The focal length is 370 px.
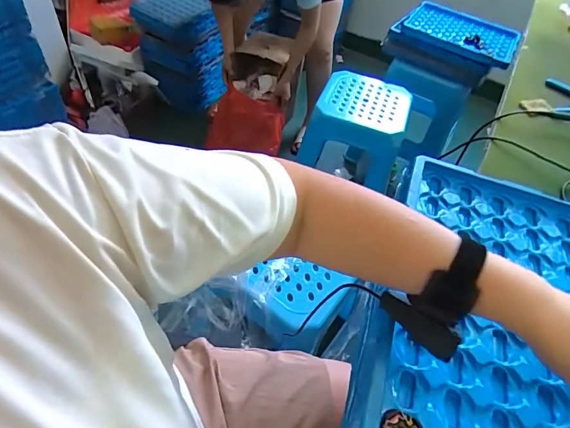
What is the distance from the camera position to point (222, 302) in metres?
0.829

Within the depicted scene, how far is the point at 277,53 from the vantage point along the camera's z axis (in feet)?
4.452

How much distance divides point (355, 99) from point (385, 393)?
3.515 ft

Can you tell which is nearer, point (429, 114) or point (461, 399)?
point (461, 399)

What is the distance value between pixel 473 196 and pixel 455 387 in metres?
0.256

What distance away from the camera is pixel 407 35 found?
1369mm

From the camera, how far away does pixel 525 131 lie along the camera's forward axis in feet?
2.328

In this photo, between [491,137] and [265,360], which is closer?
[265,360]

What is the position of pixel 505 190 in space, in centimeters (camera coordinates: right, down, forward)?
(28.4, -3.2, 50.2)

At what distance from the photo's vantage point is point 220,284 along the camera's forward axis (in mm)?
777

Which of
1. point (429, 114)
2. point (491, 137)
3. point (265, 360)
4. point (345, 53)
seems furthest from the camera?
point (345, 53)

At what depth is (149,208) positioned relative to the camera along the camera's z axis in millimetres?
211

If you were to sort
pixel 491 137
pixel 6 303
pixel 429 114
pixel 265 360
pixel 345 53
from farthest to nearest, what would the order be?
pixel 345 53 > pixel 429 114 > pixel 491 137 > pixel 265 360 > pixel 6 303

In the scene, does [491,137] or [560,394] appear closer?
[560,394]

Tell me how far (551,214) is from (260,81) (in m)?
1.208

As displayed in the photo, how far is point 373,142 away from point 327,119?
18.5cm

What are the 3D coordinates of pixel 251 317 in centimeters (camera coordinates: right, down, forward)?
(-7.0, 21.3, 77.7)

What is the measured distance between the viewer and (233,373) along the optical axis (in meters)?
0.521

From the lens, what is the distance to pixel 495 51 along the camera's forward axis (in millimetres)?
1306

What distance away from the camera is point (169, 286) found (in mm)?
249

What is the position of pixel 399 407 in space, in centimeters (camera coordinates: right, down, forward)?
(9.6, 16.3, 32.9)

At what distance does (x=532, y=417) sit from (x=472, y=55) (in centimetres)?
125.7

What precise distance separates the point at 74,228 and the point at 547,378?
41.4cm
